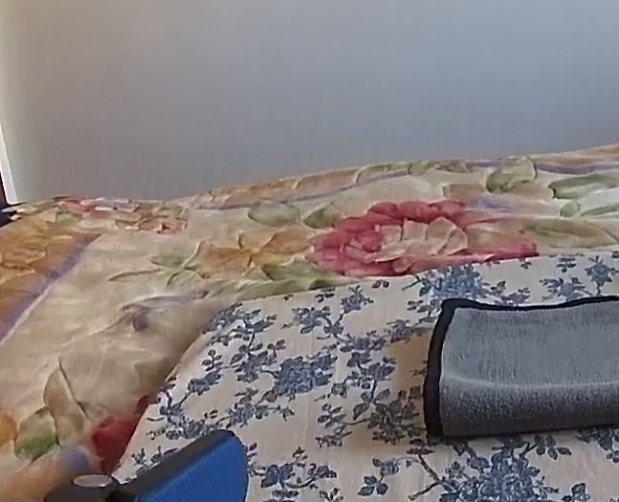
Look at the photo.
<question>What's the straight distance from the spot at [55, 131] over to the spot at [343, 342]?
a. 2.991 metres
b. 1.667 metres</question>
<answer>b</answer>
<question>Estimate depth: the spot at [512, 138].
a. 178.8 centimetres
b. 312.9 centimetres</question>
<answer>a</answer>
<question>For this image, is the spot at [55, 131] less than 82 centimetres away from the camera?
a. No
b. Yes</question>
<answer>a</answer>
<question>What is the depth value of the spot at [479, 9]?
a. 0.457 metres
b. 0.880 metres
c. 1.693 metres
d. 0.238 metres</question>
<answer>c</answer>
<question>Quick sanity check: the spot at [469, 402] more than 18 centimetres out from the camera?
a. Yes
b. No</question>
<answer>a</answer>
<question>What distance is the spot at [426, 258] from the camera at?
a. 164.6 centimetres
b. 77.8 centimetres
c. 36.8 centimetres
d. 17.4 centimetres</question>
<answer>b</answer>
